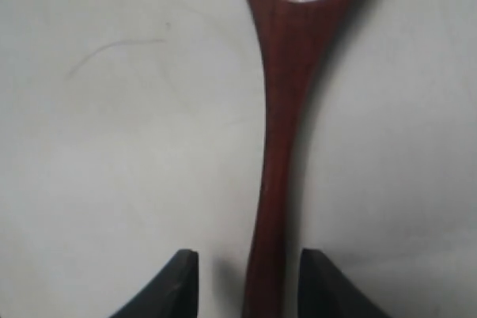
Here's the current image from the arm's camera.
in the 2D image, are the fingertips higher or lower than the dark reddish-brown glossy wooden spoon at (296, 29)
Lower.
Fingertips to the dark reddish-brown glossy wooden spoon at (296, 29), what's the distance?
2.8 in.
